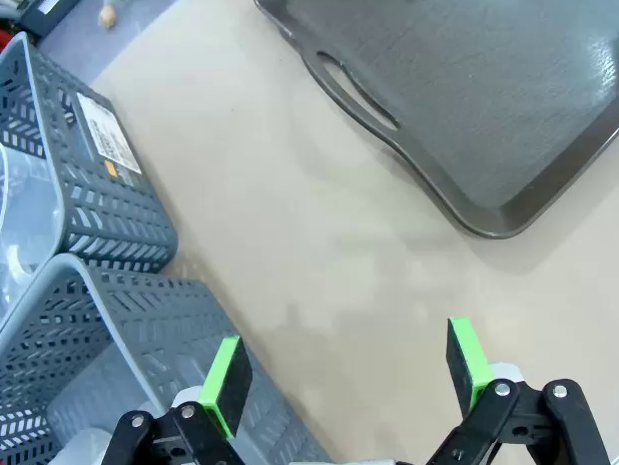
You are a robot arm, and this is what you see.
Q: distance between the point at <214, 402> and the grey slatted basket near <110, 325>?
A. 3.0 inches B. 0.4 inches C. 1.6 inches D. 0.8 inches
A
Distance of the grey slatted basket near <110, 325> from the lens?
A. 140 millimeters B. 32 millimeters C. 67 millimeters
A
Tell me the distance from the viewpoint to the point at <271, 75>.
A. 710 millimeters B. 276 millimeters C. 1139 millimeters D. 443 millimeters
B
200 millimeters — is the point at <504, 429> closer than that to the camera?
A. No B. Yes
B
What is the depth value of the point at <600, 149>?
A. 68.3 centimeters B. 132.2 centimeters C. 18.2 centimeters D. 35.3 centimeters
C
